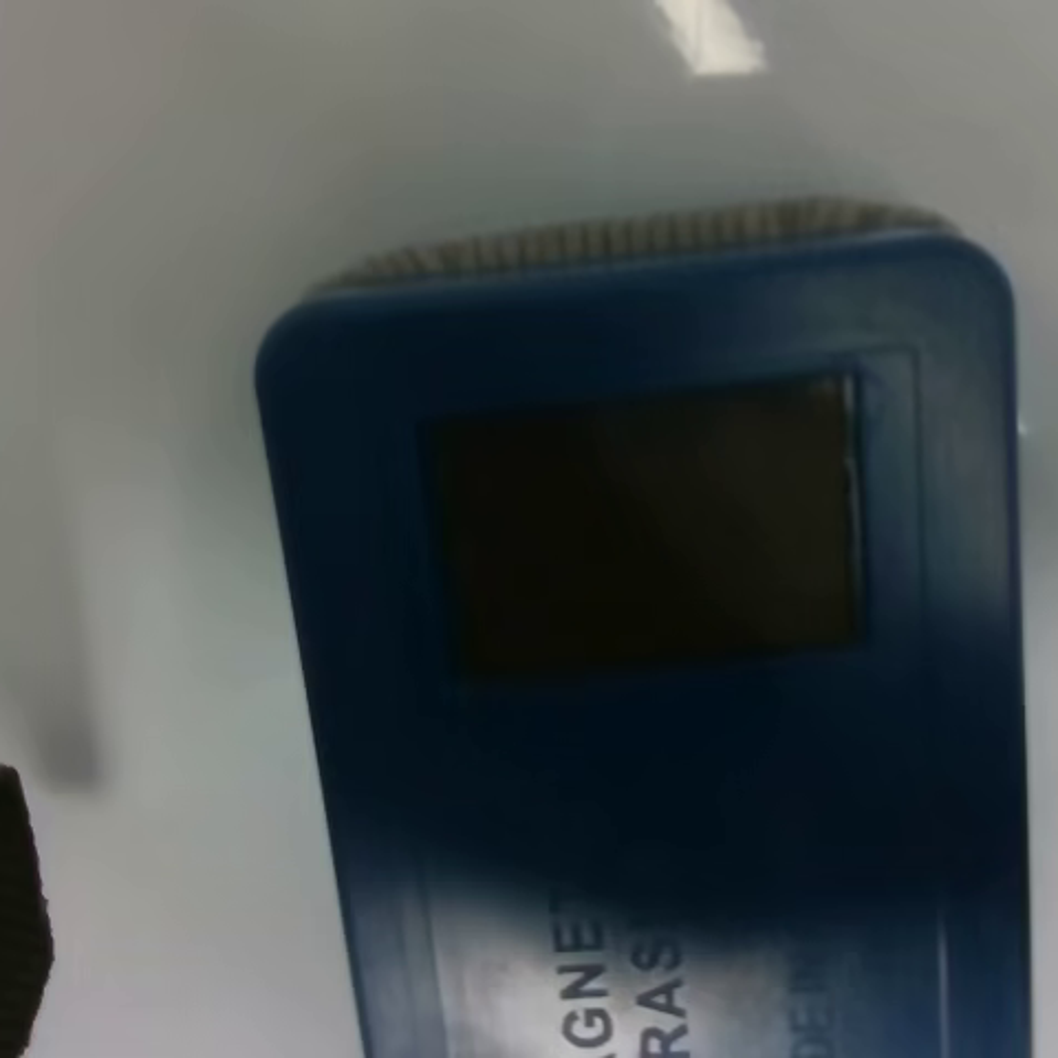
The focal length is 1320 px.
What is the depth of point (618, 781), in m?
0.100
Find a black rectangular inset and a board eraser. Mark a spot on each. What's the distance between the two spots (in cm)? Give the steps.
Black rectangular inset: pixel (640, 519), depth ≈ 9.5 cm
Board eraser: pixel (653, 640), depth ≈ 9.7 cm
Gap in the image plane ≈ 0.9 cm
Depth gap = 9.7 - 9.5 = 0.2 cm
Total distance = √(gap in the image plane² + depth gap²) = √(0.9² + 0.2²) = 0.9 cm
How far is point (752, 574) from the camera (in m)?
0.096
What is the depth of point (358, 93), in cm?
10.8
